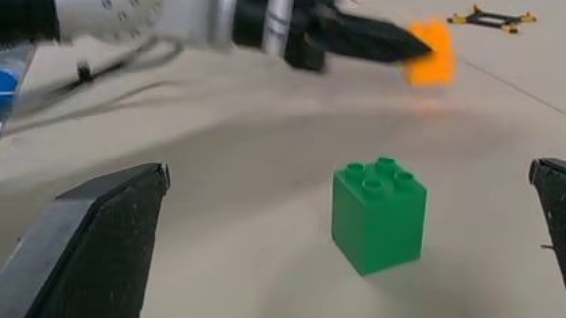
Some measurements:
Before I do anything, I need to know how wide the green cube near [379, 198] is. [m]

0.043

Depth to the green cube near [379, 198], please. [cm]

23.1

